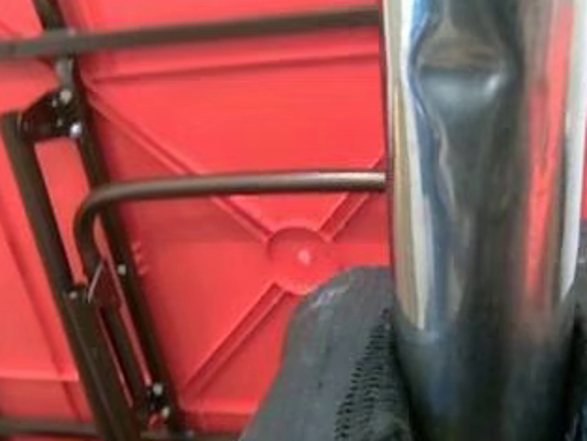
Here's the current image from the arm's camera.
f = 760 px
Between the surface at <529, 308> and the surface at <180, 156>, the nearer to the camera turns out to be the surface at <529, 308>.
Between the surface at <497, 391> and the surface at <252, 162>, the nearer to the camera turns out to be the surface at <497, 391>.
The surface at <173, 87> appears at a camera distance of 25.5 inches.
The distance between the lens and the surface at <68, 231> is 28.0 inches.
A string stretched from the surface at <180, 156> to the surface at <68, 231> would measure 5.0 inches.
The surface at <150, 209> lies at roughly 28.0 inches from the camera.
As the crow flies, the surface at <497, 391> to the surface at <252, 162> is 23.5 inches.
